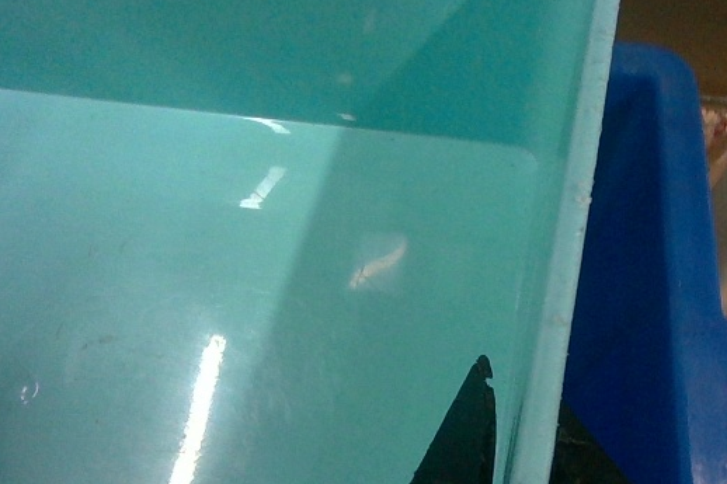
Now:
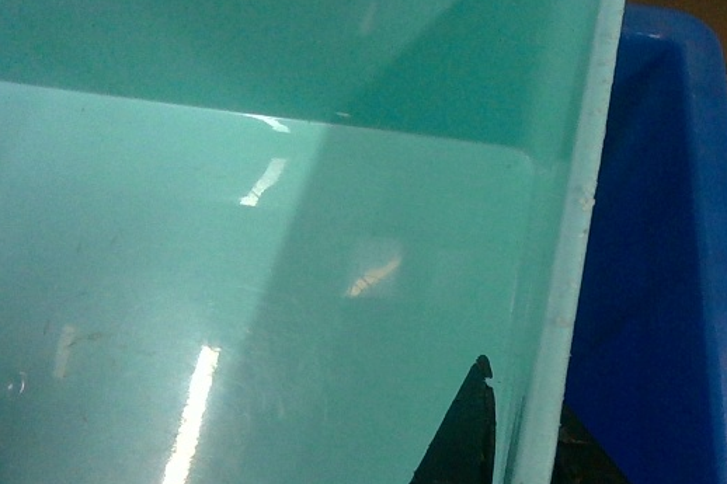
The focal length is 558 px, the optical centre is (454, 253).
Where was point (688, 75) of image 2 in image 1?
[662, 107]
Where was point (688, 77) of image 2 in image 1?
[662, 110]
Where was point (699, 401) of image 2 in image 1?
[666, 431]
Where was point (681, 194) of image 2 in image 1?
[654, 224]
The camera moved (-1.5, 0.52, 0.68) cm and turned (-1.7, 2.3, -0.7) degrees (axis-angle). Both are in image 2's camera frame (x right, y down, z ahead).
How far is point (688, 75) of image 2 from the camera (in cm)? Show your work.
Same point in image 1: (662, 107)
Lens distortion: small
Without the rotation = (662, 107) rotated by (1.7, -2.3, 0.7) degrees = (640, 94)
Shift in x = 640 - 688 = -48 px
Pixels from centre = 640 - 454 = 186 px
Depth = (focal length · move right - pixels from centre · move ahead) / shift = (558 · (-1.5) - 186 · 0.68) / (-48) = (-837 - 126.48) / (-48) = -963.48 / (-48) = 20.1 cm
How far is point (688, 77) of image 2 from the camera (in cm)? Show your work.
Same point in image 1: (662, 110)
Lens distortion: small
Without the rotation = (662, 110) rotated by (1.7, -2.3, 0.7) degrees = (640, 97)
Shift in x = 640 - 688 = -48 px
Pixels from centre = 640 - 454 = 186 px
Depth = (focal length · move right - pixels from centre · move ahead) / shift = (558 · (-1.5) - 186 · 0.68) / (-48) = (-837 - 126.48) / (-48) = -963.48 / (-48) = 20.1 cm
